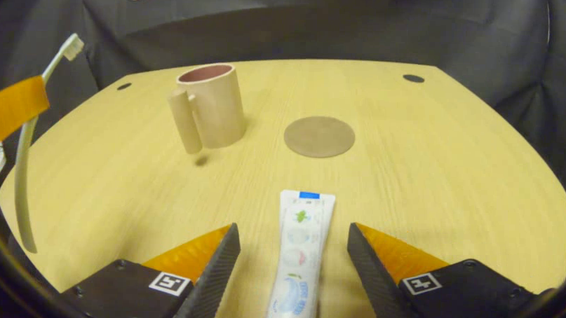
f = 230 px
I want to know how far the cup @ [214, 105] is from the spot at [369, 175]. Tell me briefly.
The cup @ [214, 105] and the spot at [369, 175] are 19.0 centimetres apart.
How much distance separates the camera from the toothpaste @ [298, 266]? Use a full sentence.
Relative to the camera, the toothpaste @ [298, 266] sits at a depth of 14.6 centimetres.
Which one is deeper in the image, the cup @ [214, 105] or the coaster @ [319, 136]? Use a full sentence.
Of the two, the coaster @ [319, 136] and the cup @ [214, 105], the farther is the coaster.
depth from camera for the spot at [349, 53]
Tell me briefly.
The scene depth at the spot at [349, 53] is 52.2 centimetres.
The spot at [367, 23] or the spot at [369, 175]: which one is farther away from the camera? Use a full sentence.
Checking the spot at [367, 23] against the spot at [369, 175], the farther from the camera turns out to be the spot at [367, 23].
